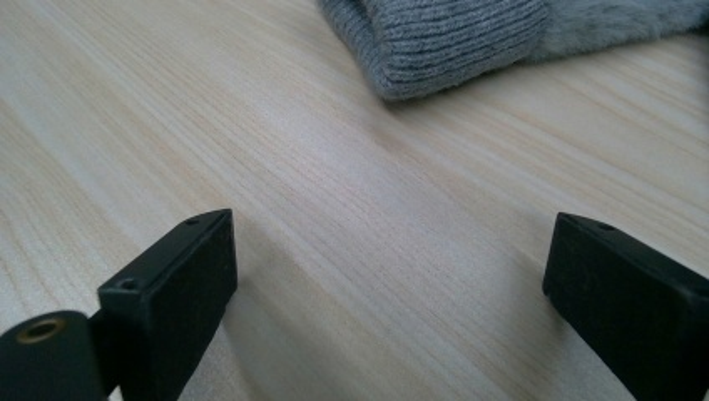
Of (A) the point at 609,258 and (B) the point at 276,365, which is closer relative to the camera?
(A) the point at 609,258

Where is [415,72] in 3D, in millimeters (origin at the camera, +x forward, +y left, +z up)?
(115, -20, 41)

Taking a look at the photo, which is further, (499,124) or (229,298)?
(499,124)

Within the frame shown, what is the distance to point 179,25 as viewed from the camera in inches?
6.03

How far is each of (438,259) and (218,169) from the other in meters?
0.075

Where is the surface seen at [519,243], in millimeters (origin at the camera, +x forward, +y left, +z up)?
(107, -49, -13)

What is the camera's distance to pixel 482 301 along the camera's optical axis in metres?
0.099

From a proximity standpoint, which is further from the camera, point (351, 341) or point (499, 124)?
point (499, 124)

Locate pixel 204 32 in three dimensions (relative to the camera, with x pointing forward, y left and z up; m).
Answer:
(0.151, 0.062, 0.070)

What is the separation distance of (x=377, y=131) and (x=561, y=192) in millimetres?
63

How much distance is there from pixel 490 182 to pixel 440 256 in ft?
0.102

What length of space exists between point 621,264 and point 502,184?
0.181ft

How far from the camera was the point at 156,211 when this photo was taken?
0.112m

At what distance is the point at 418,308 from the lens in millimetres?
99

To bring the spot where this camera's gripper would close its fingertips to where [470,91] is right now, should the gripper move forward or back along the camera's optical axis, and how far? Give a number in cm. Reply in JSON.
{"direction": "forward", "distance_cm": 2.3}

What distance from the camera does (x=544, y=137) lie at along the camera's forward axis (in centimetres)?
12.6

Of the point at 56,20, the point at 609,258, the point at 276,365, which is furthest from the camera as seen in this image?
the point at 56,20

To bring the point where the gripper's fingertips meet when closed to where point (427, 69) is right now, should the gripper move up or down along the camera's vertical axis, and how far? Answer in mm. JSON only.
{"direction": "up", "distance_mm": 48}

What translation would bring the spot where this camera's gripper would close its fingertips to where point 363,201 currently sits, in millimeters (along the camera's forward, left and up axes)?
(1, 6, 6)

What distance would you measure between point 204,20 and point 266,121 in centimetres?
6.4

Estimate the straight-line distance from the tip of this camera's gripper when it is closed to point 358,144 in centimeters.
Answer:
2.9

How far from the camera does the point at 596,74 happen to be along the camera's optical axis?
0.459 feet

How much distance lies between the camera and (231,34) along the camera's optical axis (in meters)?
0.150

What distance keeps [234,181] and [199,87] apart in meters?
0.045

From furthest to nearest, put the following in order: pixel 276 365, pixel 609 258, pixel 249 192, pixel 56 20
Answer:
pixel 56 20 > pixel 249 192 > pixel 276 365 > pixel 609 258

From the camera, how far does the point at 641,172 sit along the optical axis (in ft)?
0.390

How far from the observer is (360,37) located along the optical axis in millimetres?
128
